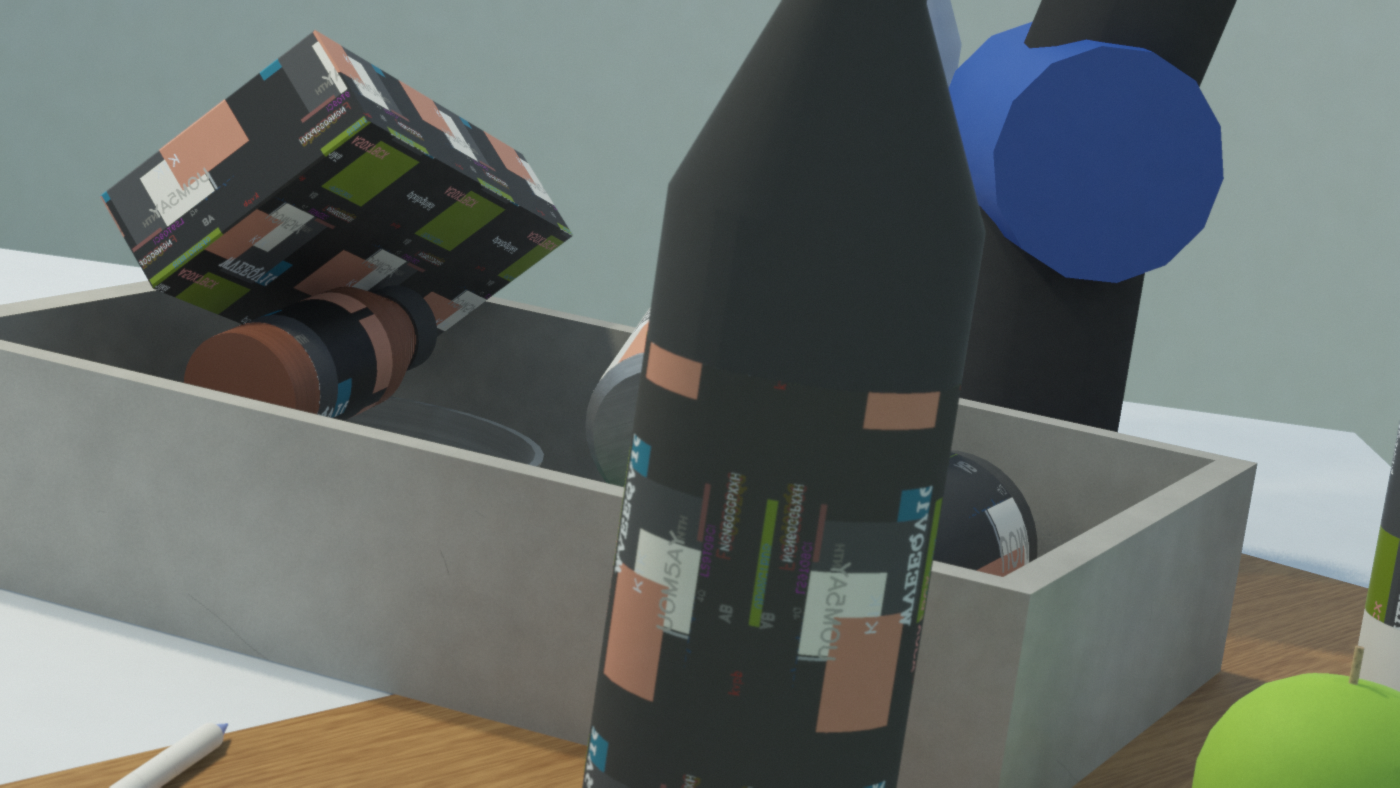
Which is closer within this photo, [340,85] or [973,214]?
[973,214]

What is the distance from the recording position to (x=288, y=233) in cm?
110.2

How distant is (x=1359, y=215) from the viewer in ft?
11.88

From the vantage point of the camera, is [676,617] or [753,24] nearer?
[676,617]

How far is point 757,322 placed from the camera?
0.77 metres

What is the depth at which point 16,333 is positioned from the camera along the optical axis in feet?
3.62

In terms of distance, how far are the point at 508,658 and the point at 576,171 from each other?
3.41 meters

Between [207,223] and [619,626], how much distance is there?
0.33 metres

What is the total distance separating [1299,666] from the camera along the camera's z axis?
119.5 cm

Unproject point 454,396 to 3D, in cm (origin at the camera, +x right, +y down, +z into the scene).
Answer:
(-9.2, 0.1, 126.4)

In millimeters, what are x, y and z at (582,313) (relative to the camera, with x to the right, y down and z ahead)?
(-153, -105, 4383)

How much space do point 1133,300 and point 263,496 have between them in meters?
0.40

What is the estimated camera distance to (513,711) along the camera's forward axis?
989mm

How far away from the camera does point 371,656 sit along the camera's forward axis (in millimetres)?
1005

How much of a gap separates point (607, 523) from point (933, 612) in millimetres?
101

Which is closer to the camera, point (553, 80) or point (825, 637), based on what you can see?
point (825, 637)

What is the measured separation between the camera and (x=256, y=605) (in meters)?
1.02
